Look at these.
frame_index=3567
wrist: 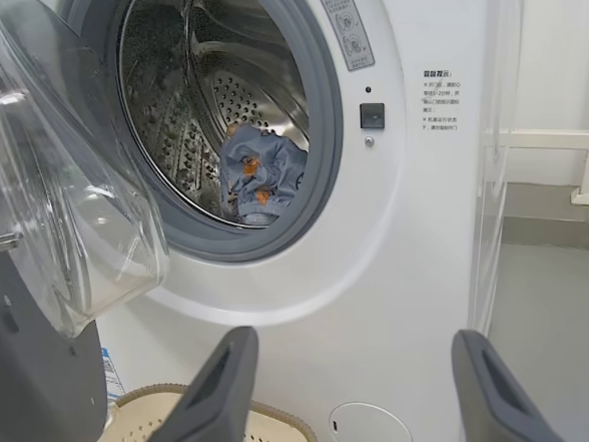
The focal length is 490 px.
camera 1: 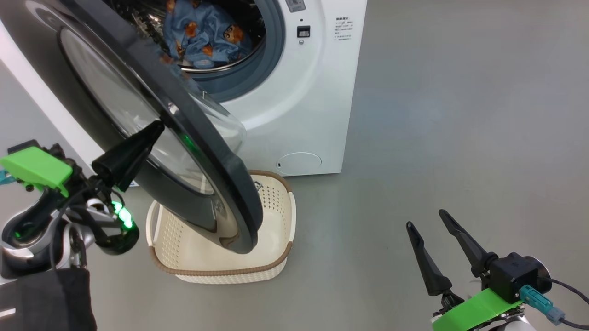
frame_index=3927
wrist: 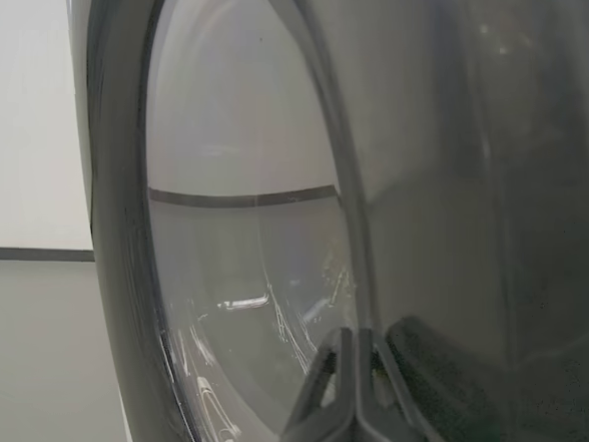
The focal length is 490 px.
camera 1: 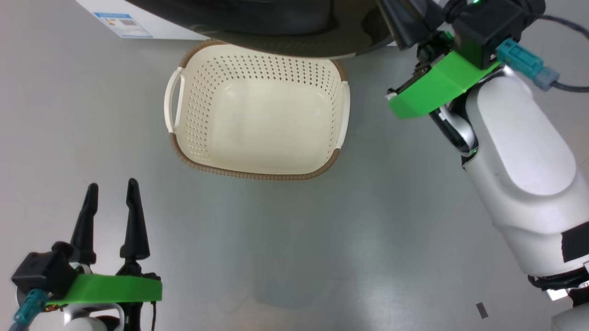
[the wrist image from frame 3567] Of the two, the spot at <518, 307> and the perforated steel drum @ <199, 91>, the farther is the spot at <518, 307>.
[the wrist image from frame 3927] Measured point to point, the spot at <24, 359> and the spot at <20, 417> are 7 inches apart.
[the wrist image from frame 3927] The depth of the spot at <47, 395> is 35 inches.
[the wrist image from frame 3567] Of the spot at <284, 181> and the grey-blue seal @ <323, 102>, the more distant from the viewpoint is the spot at <284, 181>.
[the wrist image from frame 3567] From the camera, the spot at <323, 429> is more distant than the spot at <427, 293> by 6 inches.
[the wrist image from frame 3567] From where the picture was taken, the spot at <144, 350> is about 27 inches away.
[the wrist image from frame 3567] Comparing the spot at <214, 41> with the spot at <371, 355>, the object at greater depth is the spot at <214, 41>.
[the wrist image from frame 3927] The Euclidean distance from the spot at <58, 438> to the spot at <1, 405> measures 6 inches.
